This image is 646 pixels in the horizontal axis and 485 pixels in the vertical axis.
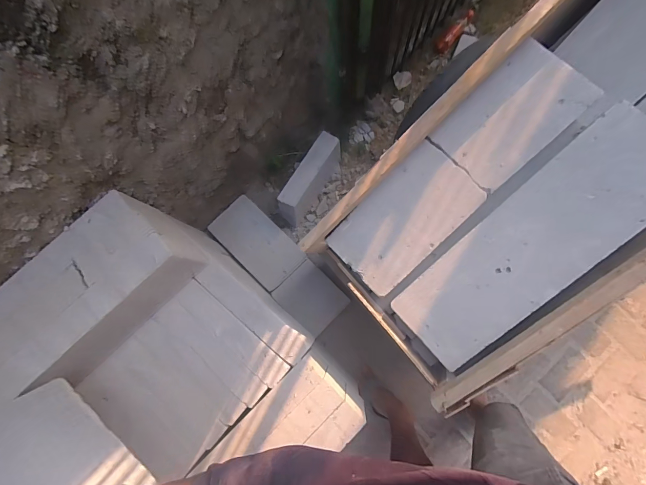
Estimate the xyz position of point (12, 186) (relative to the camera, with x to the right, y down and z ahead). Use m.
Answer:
(-0.544, -0.098, 0.566)

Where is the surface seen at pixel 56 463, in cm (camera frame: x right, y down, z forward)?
(-42.2, 35.0, 51.1)

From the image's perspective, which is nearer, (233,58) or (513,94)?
(513,94)

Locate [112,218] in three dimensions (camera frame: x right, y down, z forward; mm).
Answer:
(-463, -53, 711)

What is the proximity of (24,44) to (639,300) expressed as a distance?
1786 mm

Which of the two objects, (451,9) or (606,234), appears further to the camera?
(451,9)

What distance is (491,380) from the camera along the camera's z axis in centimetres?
62.1

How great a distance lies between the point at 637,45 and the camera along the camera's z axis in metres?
0.64

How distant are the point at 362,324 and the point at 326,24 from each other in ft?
3.20

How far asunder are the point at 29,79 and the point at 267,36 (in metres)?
0.46

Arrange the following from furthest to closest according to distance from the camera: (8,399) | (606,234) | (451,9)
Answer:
(451,9), (8,399), (606,234)

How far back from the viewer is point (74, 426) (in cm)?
57.0

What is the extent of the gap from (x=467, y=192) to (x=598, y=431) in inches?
42.25

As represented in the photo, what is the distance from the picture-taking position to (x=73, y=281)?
71.4 centimetres

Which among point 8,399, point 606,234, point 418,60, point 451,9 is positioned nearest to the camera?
point 606,234

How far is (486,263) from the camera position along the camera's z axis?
67.9cm

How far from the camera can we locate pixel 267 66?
815 millimetres

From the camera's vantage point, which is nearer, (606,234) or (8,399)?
(606,234)

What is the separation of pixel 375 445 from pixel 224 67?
117.9cm

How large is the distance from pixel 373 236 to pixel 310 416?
476mm

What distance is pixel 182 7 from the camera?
55.4 cm

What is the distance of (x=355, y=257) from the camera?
776 mm

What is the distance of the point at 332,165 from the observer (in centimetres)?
130.8
